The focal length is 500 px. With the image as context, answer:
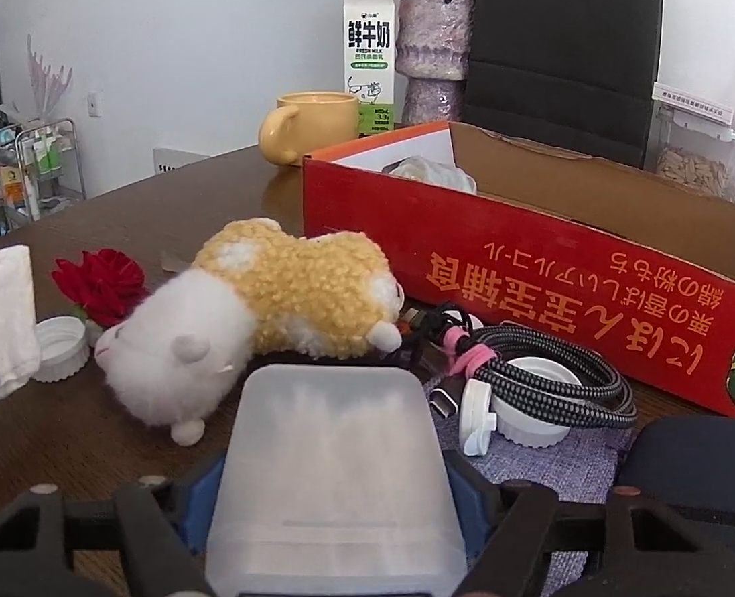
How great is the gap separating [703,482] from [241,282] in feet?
0.649

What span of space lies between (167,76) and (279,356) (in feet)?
3.969

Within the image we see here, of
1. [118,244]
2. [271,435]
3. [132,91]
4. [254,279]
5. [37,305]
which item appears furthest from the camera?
[132,91]

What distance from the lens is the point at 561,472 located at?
0.557 ft

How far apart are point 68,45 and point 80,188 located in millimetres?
571

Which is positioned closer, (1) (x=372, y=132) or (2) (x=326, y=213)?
(2) (x=326, y=213)

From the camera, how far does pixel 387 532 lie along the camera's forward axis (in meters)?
0.099

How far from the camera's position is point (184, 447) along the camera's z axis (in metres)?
0.187

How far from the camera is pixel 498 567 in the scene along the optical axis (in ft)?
0.206

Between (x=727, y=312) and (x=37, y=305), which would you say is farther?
(x=37, y=305)

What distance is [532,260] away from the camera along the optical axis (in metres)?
0.235

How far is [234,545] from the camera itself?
0.306 ft

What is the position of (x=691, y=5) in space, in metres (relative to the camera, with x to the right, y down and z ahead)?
(0.451, -0.415, 0.490)

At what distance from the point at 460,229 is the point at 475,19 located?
50.4 cm

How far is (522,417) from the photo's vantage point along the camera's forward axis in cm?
18.5

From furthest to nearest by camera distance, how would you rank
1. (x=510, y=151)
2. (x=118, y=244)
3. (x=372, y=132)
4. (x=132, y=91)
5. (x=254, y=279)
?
(x=132, y=91) > (x=372, y=132) > (x=510, y=151) > (x=118, y=244) > (x=254, y=279)

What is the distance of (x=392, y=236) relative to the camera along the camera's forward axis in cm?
27.4

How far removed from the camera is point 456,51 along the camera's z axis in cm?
63.6

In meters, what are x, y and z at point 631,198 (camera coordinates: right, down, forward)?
(0.233, -0.092, 0.390)

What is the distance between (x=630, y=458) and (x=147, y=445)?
19.5cm

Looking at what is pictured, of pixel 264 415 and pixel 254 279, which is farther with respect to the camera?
pixel 254 279

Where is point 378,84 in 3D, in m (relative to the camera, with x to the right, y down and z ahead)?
(0.020, -0.308, 0.672)

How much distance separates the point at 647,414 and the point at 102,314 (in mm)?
274
